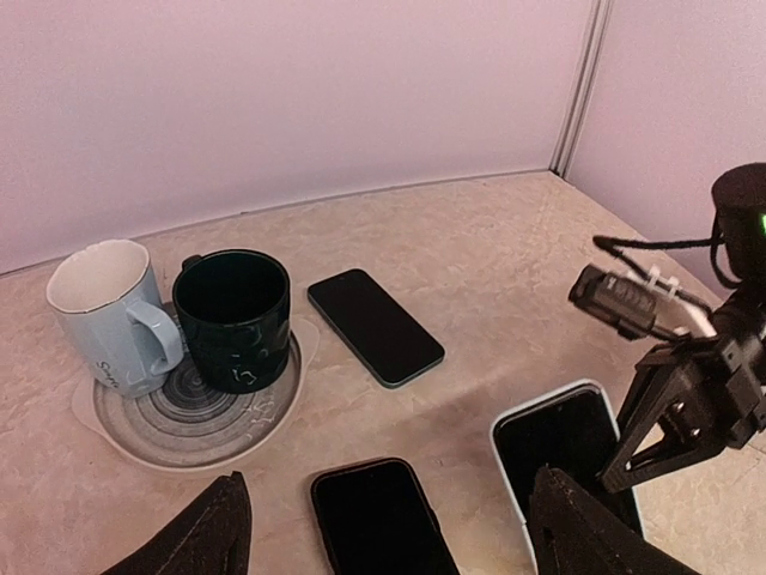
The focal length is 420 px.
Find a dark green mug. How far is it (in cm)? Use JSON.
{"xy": [230, 292], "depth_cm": 34.0}
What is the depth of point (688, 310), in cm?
20.7
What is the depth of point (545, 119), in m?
0.750
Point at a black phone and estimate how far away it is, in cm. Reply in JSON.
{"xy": [565, 430], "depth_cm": 21.0}
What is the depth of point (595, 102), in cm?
72.5
